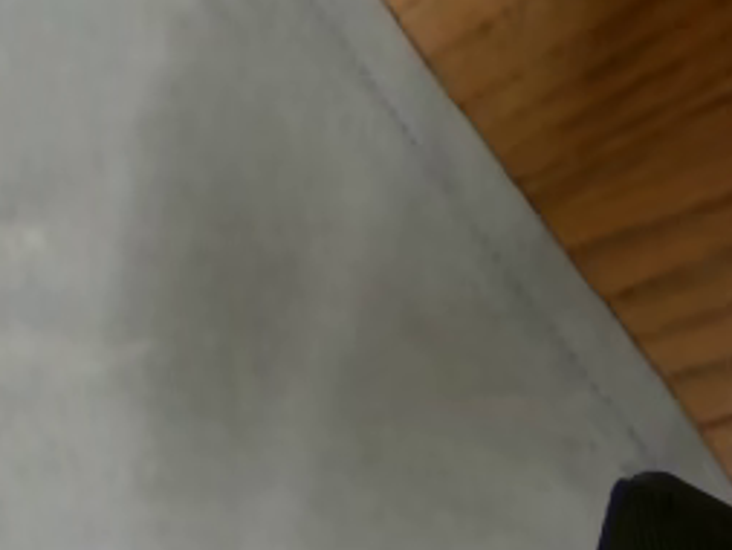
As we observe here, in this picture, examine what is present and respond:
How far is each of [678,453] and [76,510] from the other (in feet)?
0.388

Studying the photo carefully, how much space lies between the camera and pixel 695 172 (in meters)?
0.158

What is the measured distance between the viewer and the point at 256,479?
192mm

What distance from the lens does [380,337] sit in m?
0.176

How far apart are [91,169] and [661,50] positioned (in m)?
0.099

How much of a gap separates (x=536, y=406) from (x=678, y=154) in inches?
1.95

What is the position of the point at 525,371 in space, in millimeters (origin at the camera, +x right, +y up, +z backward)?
(26, -16, -175)

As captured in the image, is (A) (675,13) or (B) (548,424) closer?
(A) (675,13)

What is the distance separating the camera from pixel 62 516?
20.3cm

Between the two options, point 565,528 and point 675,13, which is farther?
point 565,528

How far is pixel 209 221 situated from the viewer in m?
0.172

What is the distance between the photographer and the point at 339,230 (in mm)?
170

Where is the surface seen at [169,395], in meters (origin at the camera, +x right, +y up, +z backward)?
(-0.039, -0.024, -0.187)

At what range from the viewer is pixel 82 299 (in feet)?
0.598

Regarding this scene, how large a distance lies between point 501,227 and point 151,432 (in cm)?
8.1

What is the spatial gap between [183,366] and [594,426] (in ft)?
0.244

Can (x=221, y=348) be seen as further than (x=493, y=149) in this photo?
Yes

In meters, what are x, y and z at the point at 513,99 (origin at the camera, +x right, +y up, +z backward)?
(0.023, 0.028, -0.157)

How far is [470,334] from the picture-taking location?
174 mm

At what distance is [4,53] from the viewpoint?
16.5 centimetres

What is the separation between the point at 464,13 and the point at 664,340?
6.3 centimetres
